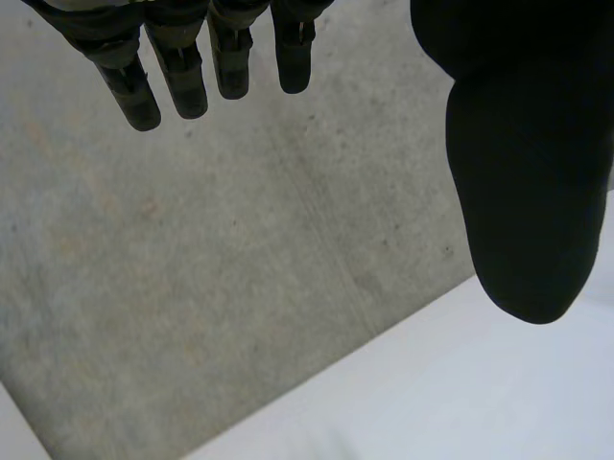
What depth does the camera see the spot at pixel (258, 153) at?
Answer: 0.669 meters
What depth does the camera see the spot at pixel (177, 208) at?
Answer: 0.639 meters
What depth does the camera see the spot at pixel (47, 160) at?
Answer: 0.592 meters
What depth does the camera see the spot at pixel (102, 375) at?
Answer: 0.615 meters
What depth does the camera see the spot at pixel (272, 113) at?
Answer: 0.674 meters
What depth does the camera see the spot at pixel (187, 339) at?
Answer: 0.646 meters
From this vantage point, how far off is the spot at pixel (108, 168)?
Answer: 0.613 meters
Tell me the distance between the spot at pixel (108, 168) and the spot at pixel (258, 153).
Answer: 0.247 meters
